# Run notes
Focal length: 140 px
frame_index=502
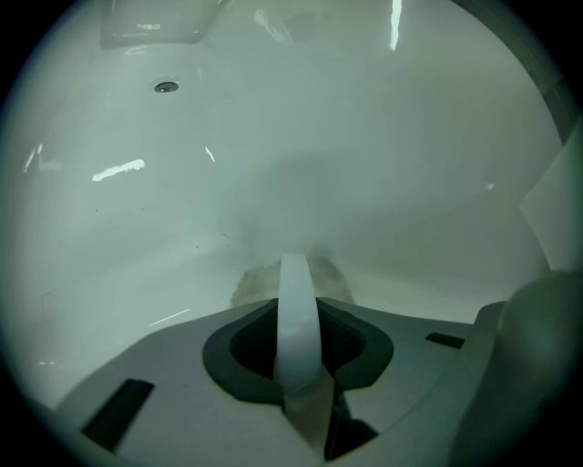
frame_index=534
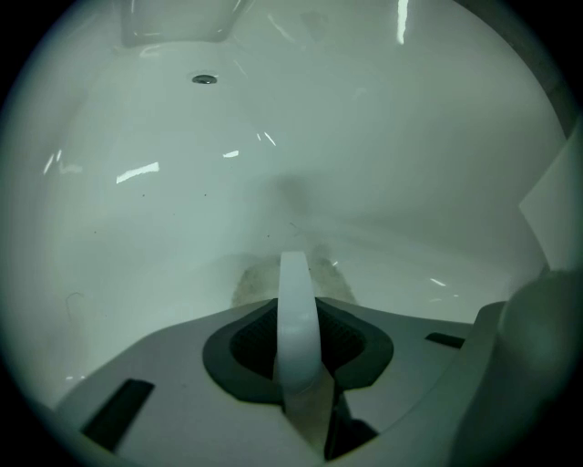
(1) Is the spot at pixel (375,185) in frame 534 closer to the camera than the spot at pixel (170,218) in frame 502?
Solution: no
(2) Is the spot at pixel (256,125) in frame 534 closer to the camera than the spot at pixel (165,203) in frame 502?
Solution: no
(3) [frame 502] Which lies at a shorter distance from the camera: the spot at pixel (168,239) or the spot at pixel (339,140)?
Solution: spot at pixel (168,239)
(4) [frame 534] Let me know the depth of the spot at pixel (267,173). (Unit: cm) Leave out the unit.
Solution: 20.2
